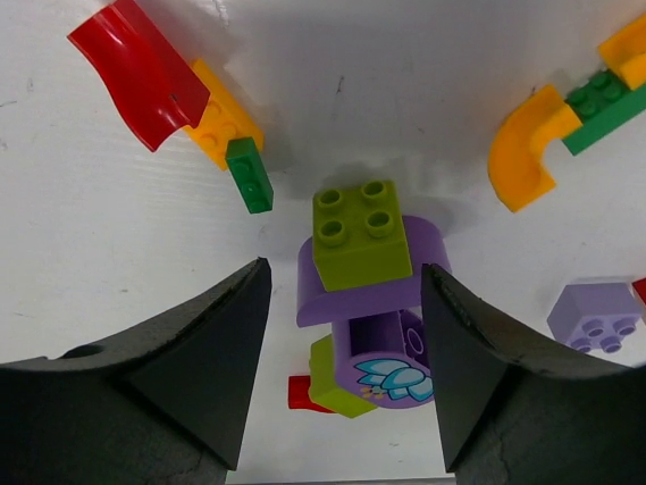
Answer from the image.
Cropping steadily from the right border, which object starts losing pixels first: the purple block @ 592,317 or the lime brick @ 359,235?
the purple block
If I'm facing the camera, should I look to my right or left of the purple block @ 592,317 to find the blue flower @ 392,377?
right
Which of the lime brick @ 359,235 or the blue flower @ 392,377 sits with a smaller gap to the image's lower border?
the blue flower
